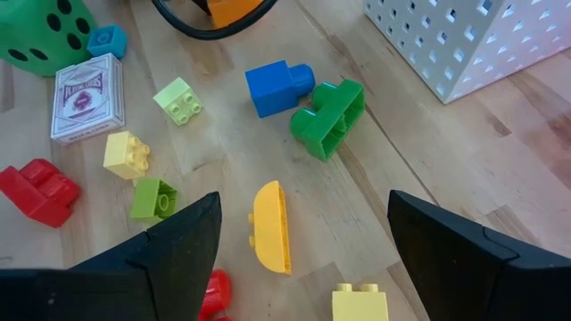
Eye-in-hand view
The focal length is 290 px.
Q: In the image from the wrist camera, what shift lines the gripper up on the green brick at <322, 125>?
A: To line the gripper up with the green brick at <322, 125>, it should move 1.8 cm to the right and 0.0 cm up.
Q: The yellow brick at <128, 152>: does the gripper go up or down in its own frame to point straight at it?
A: To aim directly at the yellow brick at <128, 152>, the end effector must shift, in its own frame, down.
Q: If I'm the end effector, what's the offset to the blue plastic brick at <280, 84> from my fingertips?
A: In gripper coordinates, the offset from the fingertips to the blue plastic brick at <280, 84> is 1.5 cm to the left, 2.8 cm up and 16.1 cm forward.
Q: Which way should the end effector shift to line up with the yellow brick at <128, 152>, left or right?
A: The lateral correction needed for the yellow brick at <128, 152> is to the left.
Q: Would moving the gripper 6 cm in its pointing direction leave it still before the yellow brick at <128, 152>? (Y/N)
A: Y
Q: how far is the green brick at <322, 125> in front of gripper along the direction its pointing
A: The green brick at <322, 125> lies ahead of the gripper tips, along the gripper axis, by 12.5 cm.
